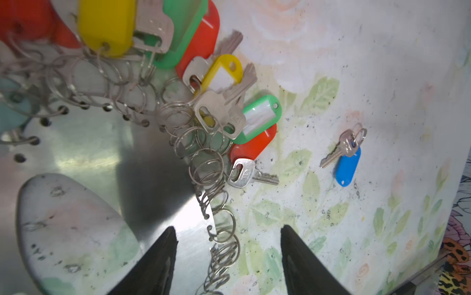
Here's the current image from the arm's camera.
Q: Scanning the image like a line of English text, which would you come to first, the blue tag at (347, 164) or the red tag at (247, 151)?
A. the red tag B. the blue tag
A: A
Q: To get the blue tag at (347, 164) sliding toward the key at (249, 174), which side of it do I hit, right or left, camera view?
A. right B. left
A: A
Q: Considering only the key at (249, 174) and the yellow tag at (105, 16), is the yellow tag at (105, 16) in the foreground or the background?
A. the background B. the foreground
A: B
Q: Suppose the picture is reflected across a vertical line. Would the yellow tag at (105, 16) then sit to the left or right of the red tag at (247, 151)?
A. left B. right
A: B
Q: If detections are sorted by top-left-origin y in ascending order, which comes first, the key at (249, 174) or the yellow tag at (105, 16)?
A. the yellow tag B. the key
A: A
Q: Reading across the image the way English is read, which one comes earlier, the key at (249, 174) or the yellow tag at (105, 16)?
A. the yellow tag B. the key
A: A
